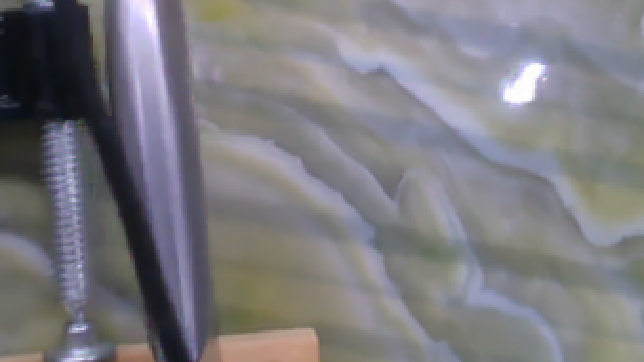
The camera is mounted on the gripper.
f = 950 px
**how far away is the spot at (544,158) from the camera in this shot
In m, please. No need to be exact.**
0.36 m

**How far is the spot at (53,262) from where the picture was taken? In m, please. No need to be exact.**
0.32 m

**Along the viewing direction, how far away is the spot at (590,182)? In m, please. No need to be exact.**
0.36 m

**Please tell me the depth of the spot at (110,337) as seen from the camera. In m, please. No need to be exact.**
0.34 m

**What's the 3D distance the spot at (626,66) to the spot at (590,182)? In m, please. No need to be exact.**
0.04 m

